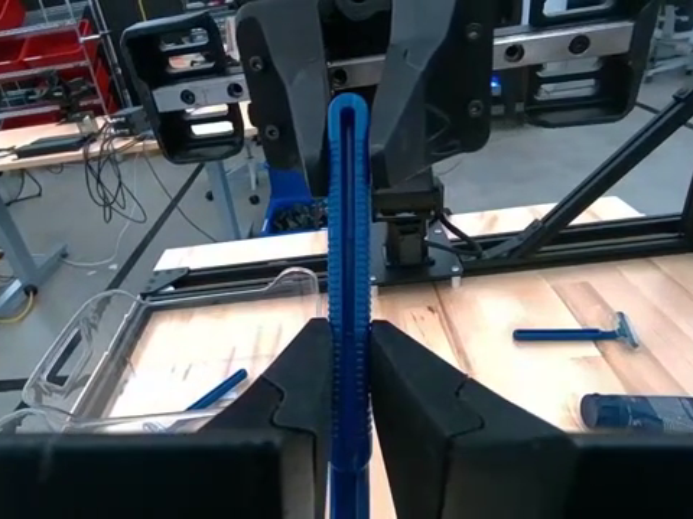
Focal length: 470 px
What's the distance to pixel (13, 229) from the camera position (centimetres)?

229.9

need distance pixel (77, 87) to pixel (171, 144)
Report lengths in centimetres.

270.3

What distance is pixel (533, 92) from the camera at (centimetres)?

18.1

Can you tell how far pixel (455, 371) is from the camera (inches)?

3.1

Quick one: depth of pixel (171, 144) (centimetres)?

19.4

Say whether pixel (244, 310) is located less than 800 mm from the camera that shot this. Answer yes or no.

Yes.

